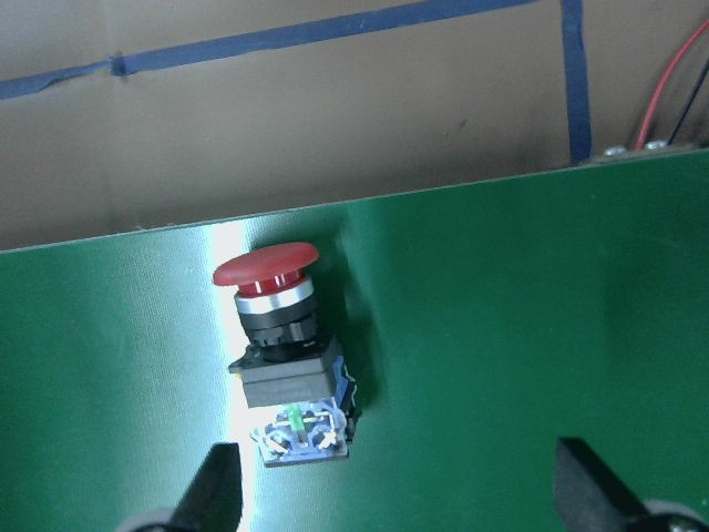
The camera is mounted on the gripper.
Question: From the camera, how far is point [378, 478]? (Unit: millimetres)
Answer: ~213 mm.

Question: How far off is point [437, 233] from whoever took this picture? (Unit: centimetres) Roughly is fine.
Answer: ~20 cm.

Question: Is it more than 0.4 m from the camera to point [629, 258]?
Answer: No.

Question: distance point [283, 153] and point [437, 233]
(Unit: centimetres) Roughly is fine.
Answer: ~11 cm.

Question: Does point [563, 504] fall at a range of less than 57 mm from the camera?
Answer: No.

